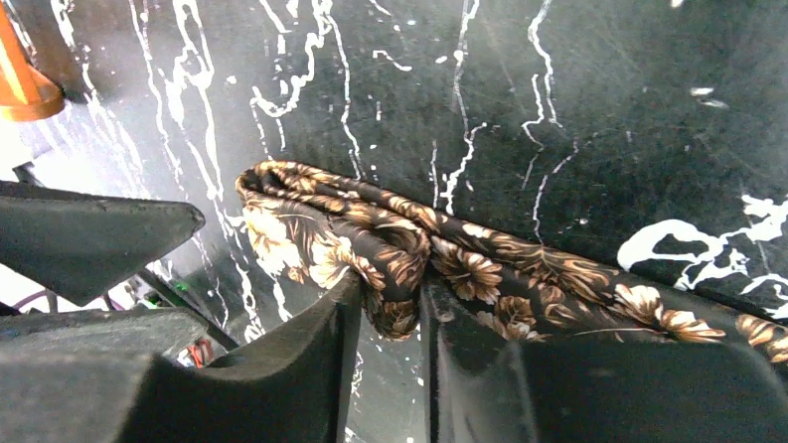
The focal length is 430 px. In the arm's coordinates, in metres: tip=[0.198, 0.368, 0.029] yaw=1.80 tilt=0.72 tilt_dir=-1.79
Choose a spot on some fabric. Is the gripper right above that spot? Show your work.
Fabric: at (329, 224)
Going straight down, the gripper lands at: (412, 263)
Offset right in the image ≈ -0.015 m
Offset up in the image ≈ 0.022 m
Image right, in the arm's axes = (cos(yaw), sin(yaw)) = (cos(1.80), sin(1.80)) = (-0.227, 0.974)
Image up, in the arm's axes = (-sin(yaw), cos(yaw)) = (-0.974, -0.227)
Move = offset right × image right + offset up × image up = -0.015 × (-0.227, 0.974) + 0.022 × (-0.974, -0.227) = (-0.018, -0.020) m
Target = tip + move = (0.198, 0.368) + (-0.018, -0.020) = (0.180, 0.348) m
Length of the move = √((-0.018)² + (-0.020)²) = 0.027 m
Lined up (within 0.02 m)? 0.027 ≥ 0.02, so no
